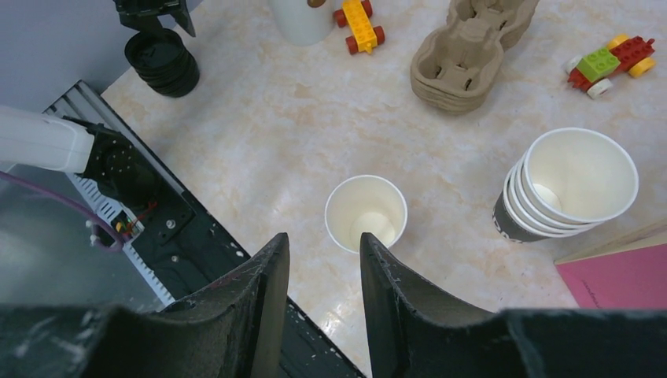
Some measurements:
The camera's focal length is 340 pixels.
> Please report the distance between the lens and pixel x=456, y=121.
Maybe 20in.
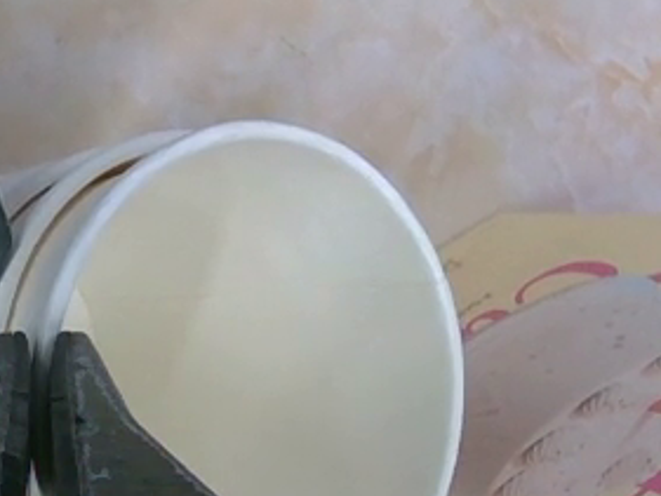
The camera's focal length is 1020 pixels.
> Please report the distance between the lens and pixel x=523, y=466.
Maybe 10in.
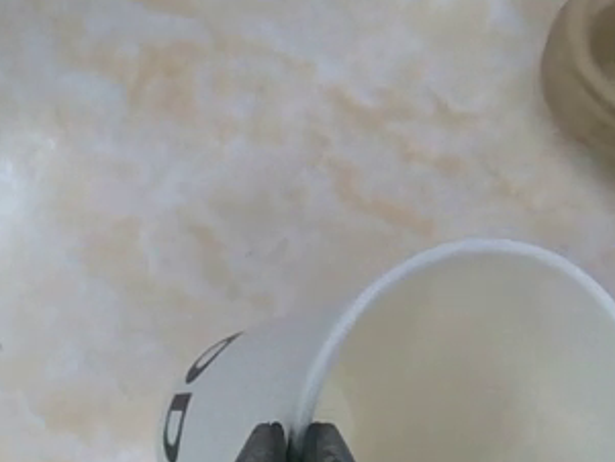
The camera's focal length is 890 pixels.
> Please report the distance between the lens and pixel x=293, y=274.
Maybe 16in.
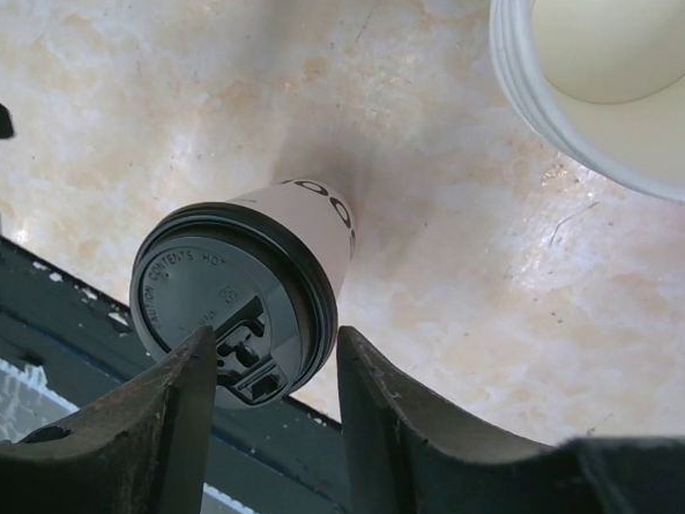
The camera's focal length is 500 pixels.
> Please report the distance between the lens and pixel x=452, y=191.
Maybe 11in.
